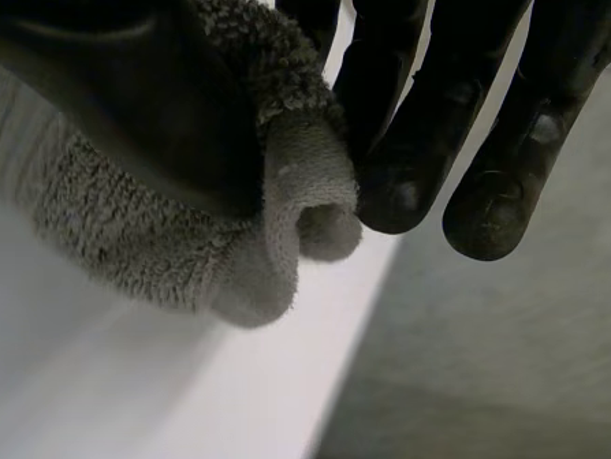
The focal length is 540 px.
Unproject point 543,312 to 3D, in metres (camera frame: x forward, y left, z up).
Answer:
(0.688, -0.310, -0.108)

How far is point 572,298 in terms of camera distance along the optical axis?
0.665 meters

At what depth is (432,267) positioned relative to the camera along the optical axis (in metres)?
0.716

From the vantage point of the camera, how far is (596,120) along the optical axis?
0.566m

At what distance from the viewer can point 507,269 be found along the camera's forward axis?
0.679 m

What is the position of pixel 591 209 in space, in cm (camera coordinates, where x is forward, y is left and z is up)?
(60.9, -32.7, 2.3)

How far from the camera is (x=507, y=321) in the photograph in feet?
2.339

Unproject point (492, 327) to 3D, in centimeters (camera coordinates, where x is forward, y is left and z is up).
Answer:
(72.5, -25.6, -13.4)

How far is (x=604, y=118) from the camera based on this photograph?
1.844ft

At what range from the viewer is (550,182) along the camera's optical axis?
2.005 feet

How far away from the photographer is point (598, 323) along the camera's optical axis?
0.668 m

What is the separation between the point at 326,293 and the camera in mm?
367
